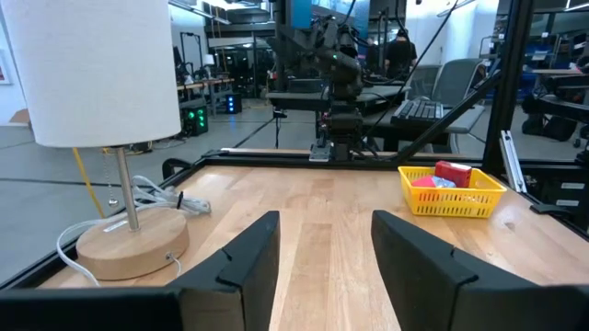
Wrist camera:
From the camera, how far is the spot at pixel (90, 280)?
36.2 cm.
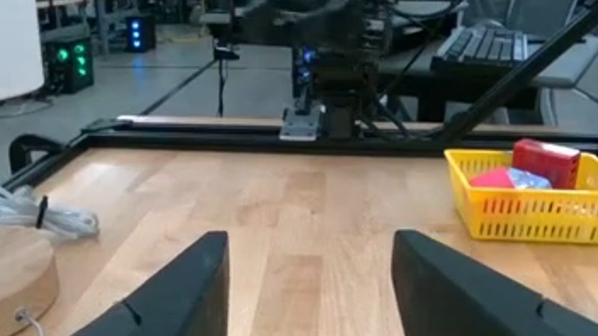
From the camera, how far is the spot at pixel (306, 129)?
78.8 cm.
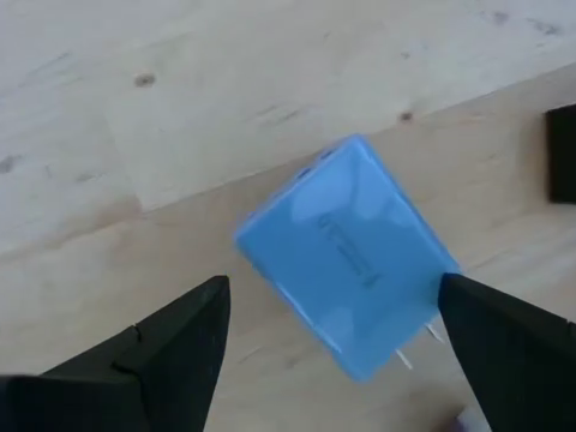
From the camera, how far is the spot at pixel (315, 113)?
11.7 cm.
